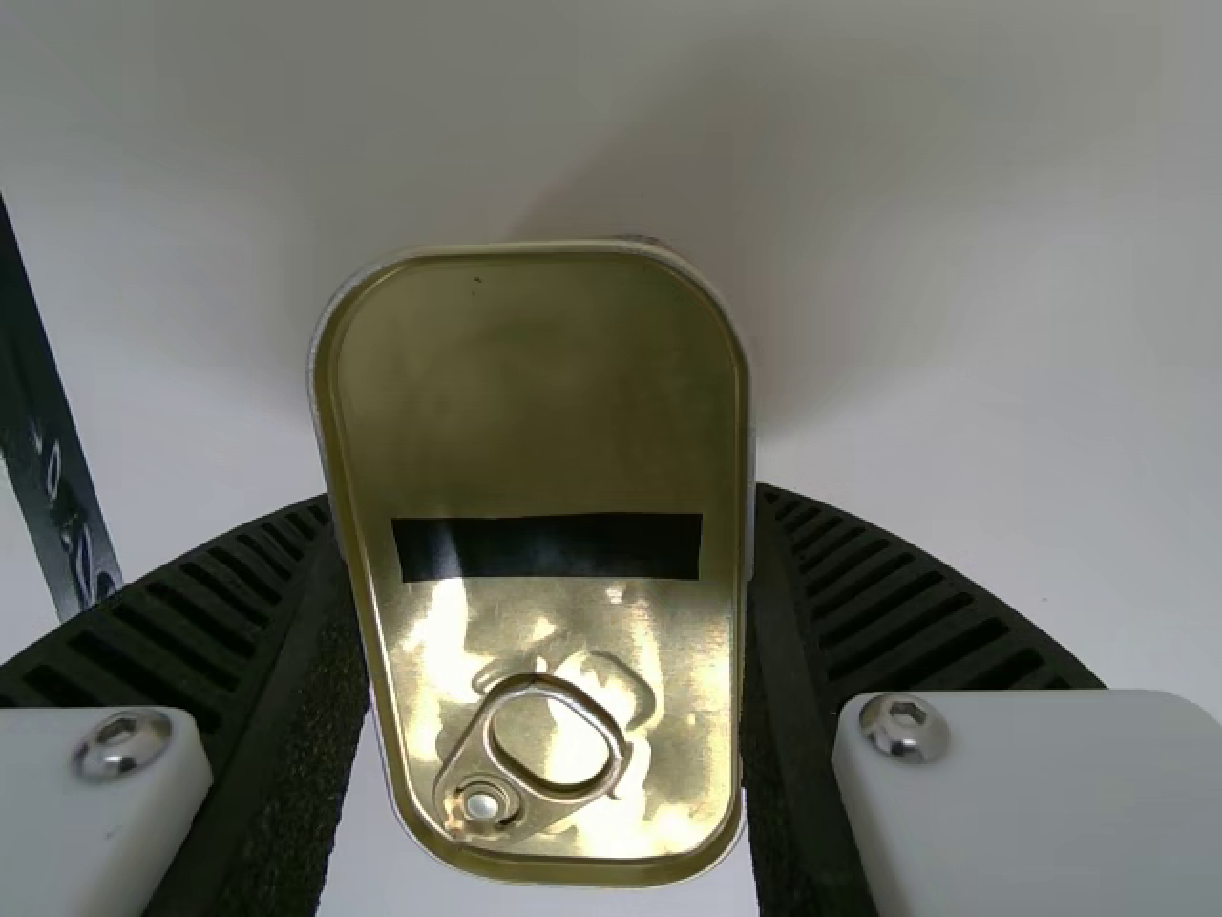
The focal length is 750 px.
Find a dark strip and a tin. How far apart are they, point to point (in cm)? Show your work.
Dark strip: pixel (634, 545), depth ≈ 9.8 cm
Tin: pixel (531, 421), depth ≈ 9.4 cm
Offset across the image ≈ 2.1 cm
Depth offset = 9.8 - 9.4 = 0.4 cm
Straight-line distance = sqrt(offset across the image^2 + depth offset^2) = sqrt(2.1^2 + 0.4^2) = 2.1 cm
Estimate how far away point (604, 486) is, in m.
0.10
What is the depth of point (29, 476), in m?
0.16
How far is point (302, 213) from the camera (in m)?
0.14
